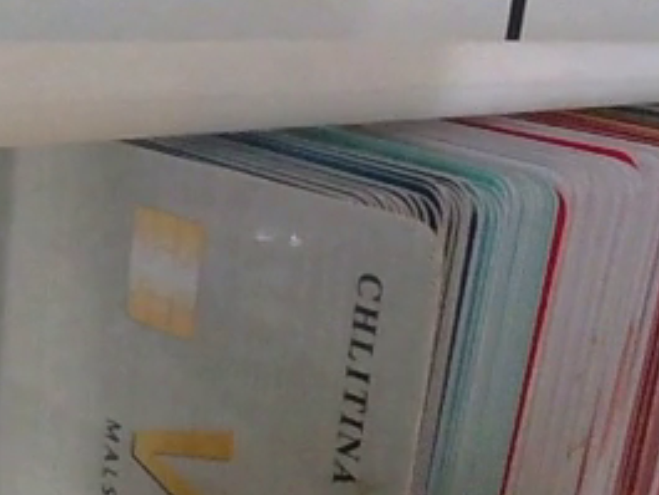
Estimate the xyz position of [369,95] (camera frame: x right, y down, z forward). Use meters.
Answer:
(0.004, -0.015, 0.099)

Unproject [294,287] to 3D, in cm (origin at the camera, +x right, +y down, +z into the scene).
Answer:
(-0.3, 0.3, 8.1)

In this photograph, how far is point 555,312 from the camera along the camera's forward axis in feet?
0.34

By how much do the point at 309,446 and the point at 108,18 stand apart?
0.07 metres

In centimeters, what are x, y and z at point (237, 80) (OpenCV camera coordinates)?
(-0.8, -1.5, 8.8)

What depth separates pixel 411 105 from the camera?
10.3cm

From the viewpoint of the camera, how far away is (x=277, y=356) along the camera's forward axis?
8.2 cm

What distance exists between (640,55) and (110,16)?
0.07 metres

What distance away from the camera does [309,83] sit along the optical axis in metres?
0.09

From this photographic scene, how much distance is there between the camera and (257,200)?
8.1 cm

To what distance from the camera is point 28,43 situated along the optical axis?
0.12 m

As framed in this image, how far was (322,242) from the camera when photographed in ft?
0.27

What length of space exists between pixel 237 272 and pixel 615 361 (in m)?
0.05

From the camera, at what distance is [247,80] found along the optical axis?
0.290ft

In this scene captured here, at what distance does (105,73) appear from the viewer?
0.259 feet

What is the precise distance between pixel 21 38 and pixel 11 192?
0.02 m
